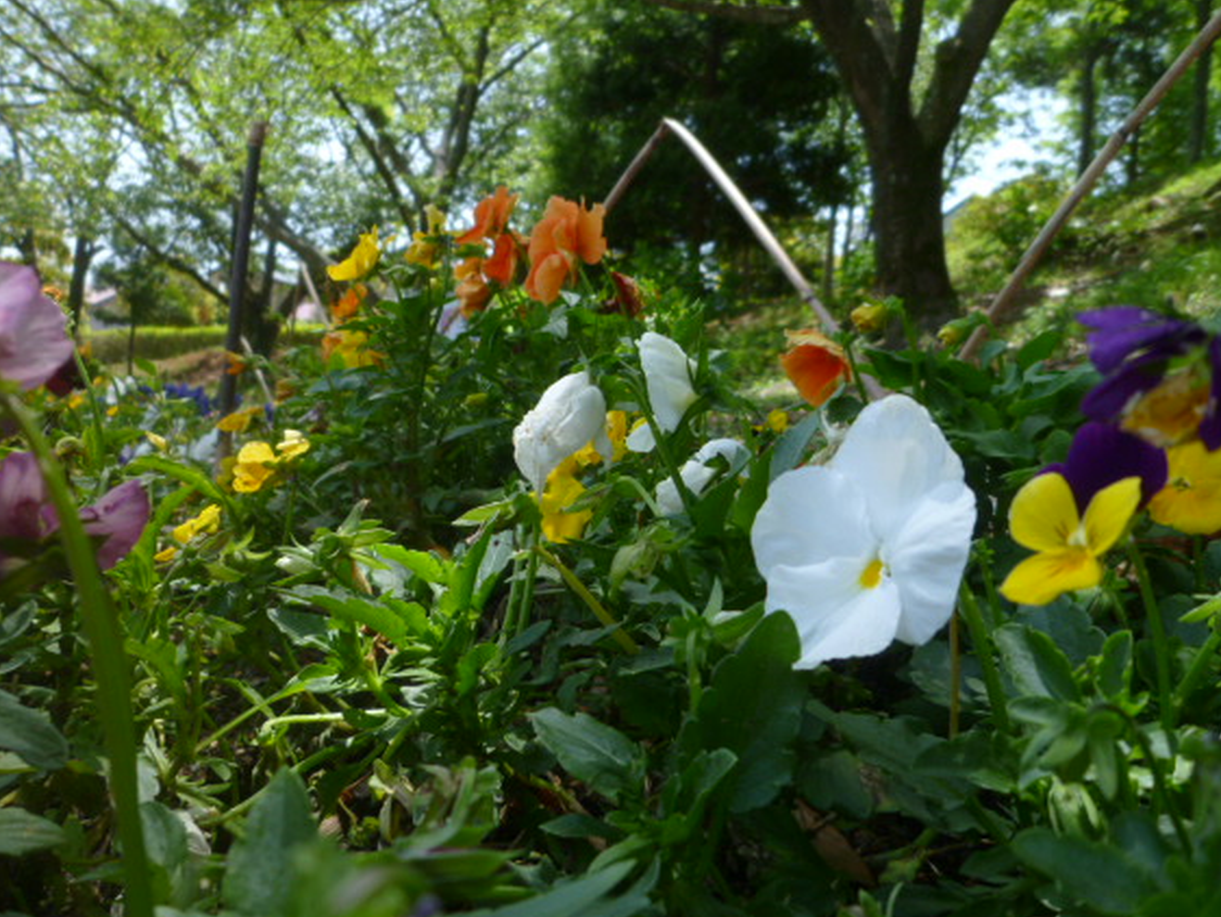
Q: Before the grasp: does the white pansy flower @ <867, 537> fit within a 100 millimeters grip aperture? Answer in JSON.
A: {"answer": true}
Q: From the camera, how far is the flower stem @ <107, 681> in millimeters? Answer in JSON.
A: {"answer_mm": 234}
Q: How far is the flower stem @ <107, 681> to the white pansy flower @ <867, 537> in millimeters? Answer in JSON.
A: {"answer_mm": 170}
